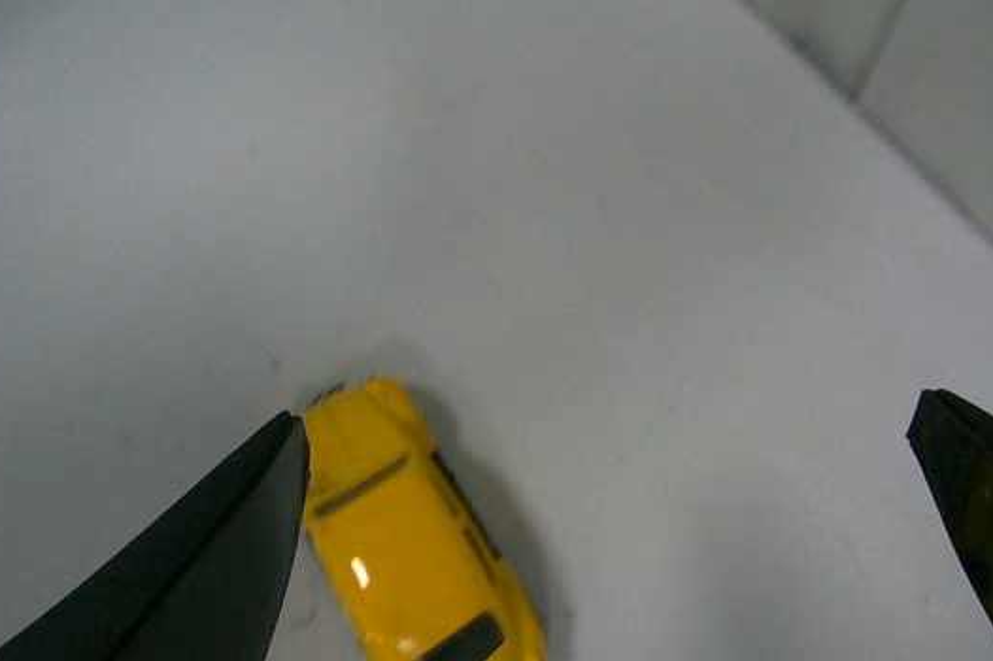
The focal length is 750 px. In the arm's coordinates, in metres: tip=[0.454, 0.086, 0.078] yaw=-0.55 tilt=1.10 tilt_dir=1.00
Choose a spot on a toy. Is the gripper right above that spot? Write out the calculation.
Toy: pixel (414, 544)
Going straight down, the gripper lands at: (525, 579)
Error right in the picture: about -0.031 m
Error up in the picture: about 0.006 m
Picture right, in the arm's axes = (cos(yaw), sin(yaw)) = (cos(-0.55), sin(-0.55)) = (0.853, -0.523)
Picture up, in the arm's axes = (-sin(yaw), cos(yaw)) = (0.523, 0.853)
Move = error right * picture right + error up * picture up = -0.031 * (0.853, -0.523) + 0.006 * (0.523, 0.853) = (-0.023, 0.021) m
New position = tip + move = (0.454, 0.086) + (-0.023, 0.021) = (0.431, 0.107) m
Length of the move = sqrt((-0.023)^2 + 0.021^2) = 0.031 m
Lined up (within 0.02 m)? 0.031 >= 0.02, so no
